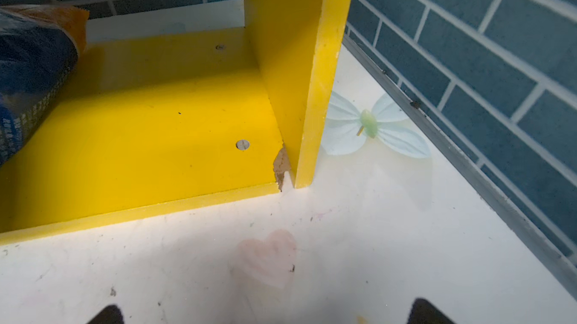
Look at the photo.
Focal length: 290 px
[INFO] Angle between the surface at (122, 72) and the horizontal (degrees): 1 degree
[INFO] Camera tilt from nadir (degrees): 39 degrees
